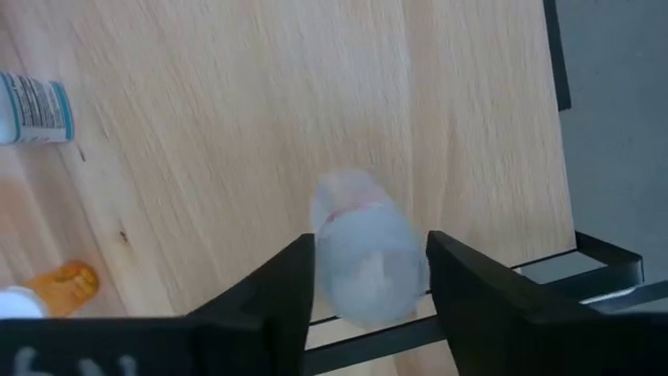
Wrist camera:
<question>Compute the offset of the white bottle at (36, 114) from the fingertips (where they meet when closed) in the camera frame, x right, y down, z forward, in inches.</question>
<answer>[-8.9, -2.9, 5.1]</answer>
